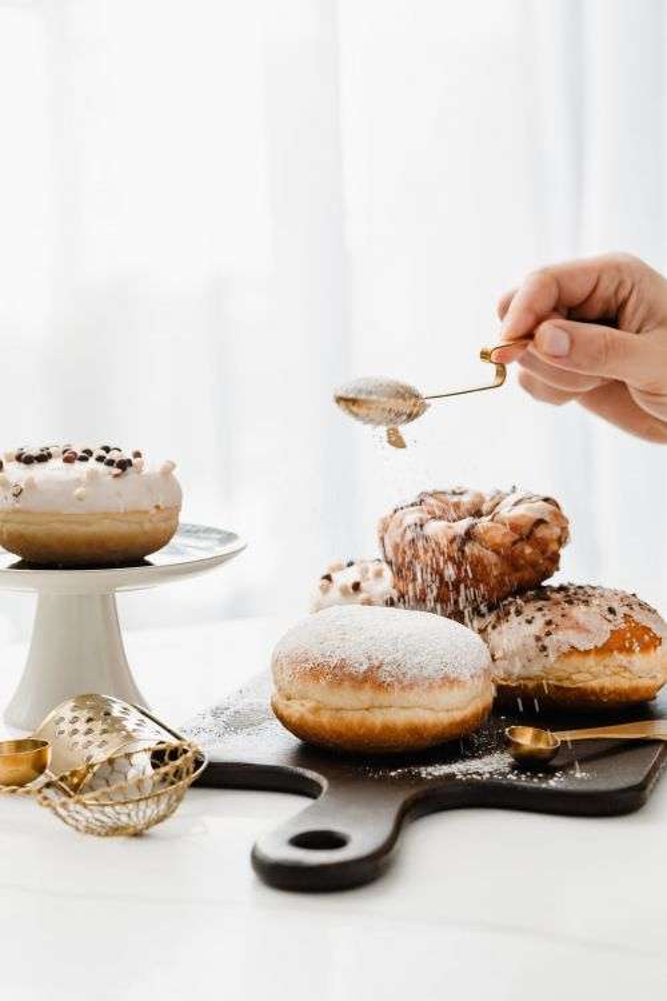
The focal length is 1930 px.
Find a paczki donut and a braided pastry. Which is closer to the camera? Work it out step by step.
Paczki donut: at (379, 680), depth ≈ 80.5 cm
Braided pastry: at (471, 547), depth ≈ 91.1 cm
Depths: 80.5 < 91.1
Closer to the camera: paczki donut
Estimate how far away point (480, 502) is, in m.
0.96
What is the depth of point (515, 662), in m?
0.89
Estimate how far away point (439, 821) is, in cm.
77.6
